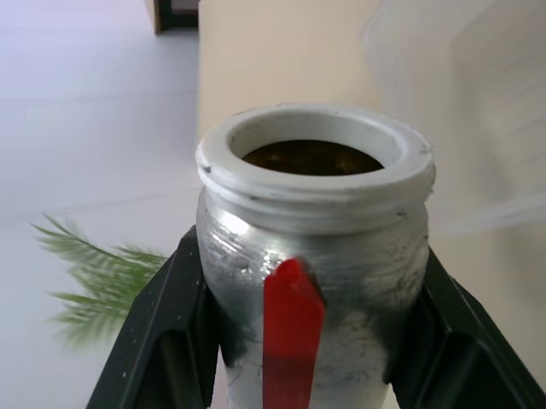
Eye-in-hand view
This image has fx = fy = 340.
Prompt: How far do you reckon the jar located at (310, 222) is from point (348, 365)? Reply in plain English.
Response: approx 0.031 m

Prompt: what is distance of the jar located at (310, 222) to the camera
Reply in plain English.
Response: 0.052 m from the camera.

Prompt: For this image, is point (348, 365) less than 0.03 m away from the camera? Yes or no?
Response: no

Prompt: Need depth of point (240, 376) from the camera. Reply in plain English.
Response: Somewhere near 0.070 m.

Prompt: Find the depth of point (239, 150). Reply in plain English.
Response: Roughly 0.066 m.

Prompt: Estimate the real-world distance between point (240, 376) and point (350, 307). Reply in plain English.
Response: approx 0.030 m

